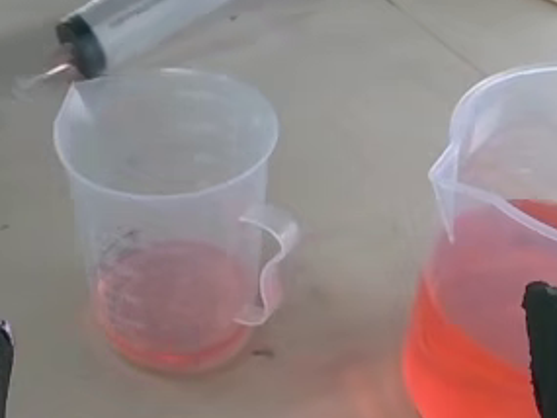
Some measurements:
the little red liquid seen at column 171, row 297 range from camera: 0.259m
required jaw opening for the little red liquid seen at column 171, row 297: 0.055m
